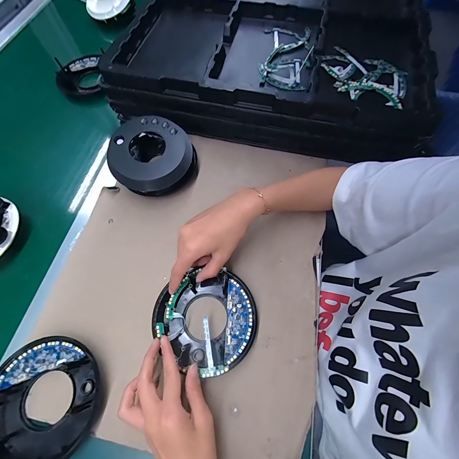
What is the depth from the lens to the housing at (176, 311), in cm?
30.1
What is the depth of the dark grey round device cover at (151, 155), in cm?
38.2
